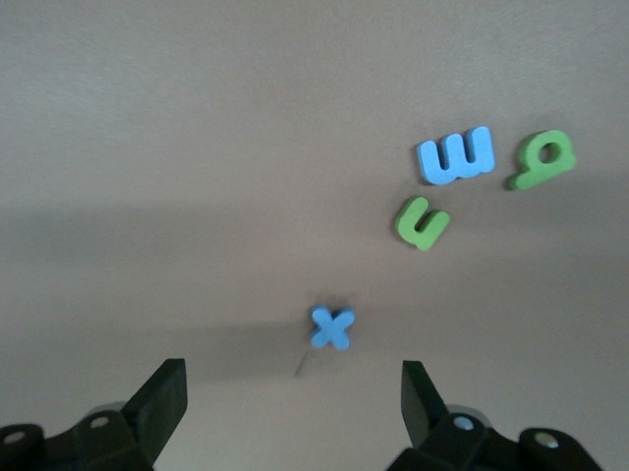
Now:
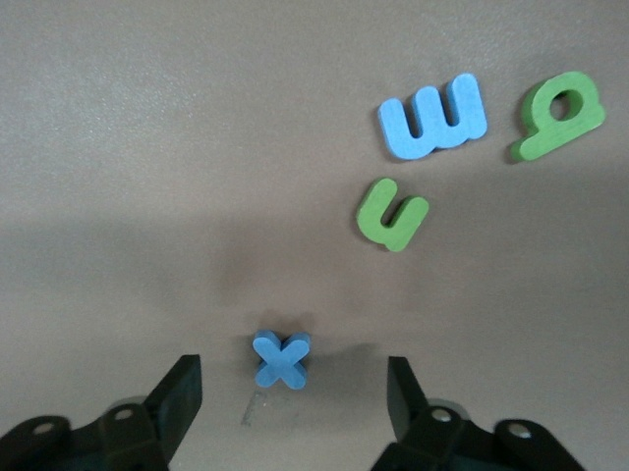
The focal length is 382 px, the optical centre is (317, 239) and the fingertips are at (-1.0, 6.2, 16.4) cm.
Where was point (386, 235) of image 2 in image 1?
[417, 238]
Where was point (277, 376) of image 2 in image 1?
[328, 339]
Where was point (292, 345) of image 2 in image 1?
[341, 317]
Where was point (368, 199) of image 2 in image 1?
[406, 211]
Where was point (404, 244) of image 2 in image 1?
[430, 245]
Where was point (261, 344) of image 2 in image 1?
[317, 315]
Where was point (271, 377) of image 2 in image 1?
[323, 340]
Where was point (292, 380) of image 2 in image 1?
[339, 343]
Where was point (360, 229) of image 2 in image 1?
[398, 232]
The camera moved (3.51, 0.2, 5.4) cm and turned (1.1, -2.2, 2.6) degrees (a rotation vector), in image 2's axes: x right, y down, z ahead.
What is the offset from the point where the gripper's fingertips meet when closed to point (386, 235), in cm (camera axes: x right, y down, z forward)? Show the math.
Match in image 1: (417, 238)
Lens distortion: small
With the camera's turn undone = (417, 238) rotated by (-1.1, 2.2, -2.6) degrees = (433, 240)
Disparity in x = 433 − 386 = 47 px
Pixels from centre = 433 − 317 = 116 px
Depth = (focal length × move right − pixels from centre × move ahead) ÷ disparity = (382 × 3.51 − 116 × 5.4) ÷ 47 = (1340.82 − 626.4) ÷ 47 = 714.42 ÷ 47 = 15.2 cm
Right of the camera = (x − centre x) × depth ÷ focal length = (386 − 317) × 15.2 ÷ 382 = 2.7 cm
Down from the camera = (y − centre y) × depth ÷ focal length = (235 − 239) × 15.2 ÷ 382 = -0.2 cm
From the fingertips = (right, down, depth) − fingertips = (2.7, -0.2, 15.2) − (-1.0, 6.2, 16.4) = (3.7, -6.4, -1.2) cm
Would closing now pinch that exact spot? no
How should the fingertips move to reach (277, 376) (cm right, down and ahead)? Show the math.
Match in image 1: (328, 339)
Lens distortion: small
With the camera's turn undone = (328, 339) rotated by (-1.1, 2.2, -2.6) degrees = (348, 346)
Disparity in x = 348 − 277 = 71 px
Pixels from centre = 348 − 317 = 31 px
Depth = (focal length × move right − pixels from centre × move ahead) ÷ disparity = (382 × 3.51 − 31 × 5.4) ÷ 71 = (1340.82 − 167.4) ÷ 71 = 1173.42 ÷ 71 = 16.5 cm
Right of the camera = (x − centre x) × depth ÷ focal length = (277 − 317) × 16.5 ÷ 382 = -1.7 cm
Down from the camera = (y − centre y) × depth ÷ focal length = (376 − 239) × 16.5 ÷ 382 = 5.9 cm
From the fingertips = (right, down, depth) − fingertips = (-1.7, 5.9, 16.5) − (-1.0, 6.2, 16.4) = (-0.7, -0.3, 0.1) cm
Would closing now pinch that exact spot? yes
